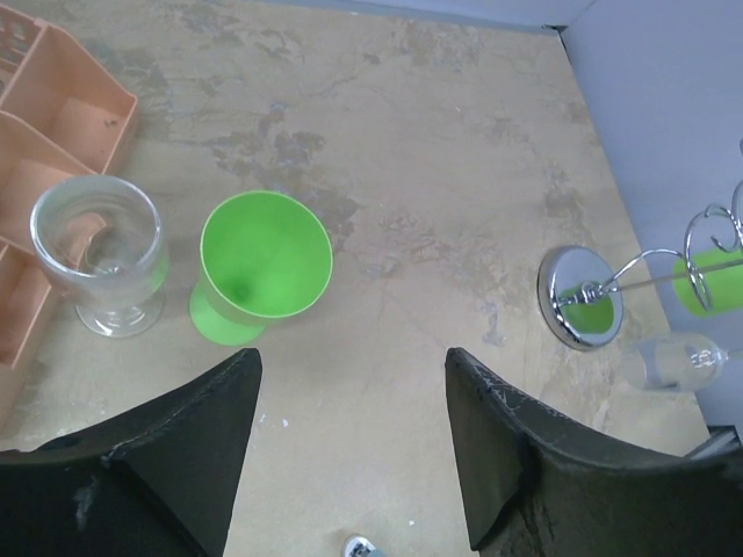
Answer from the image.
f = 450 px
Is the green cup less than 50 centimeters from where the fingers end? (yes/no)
yes
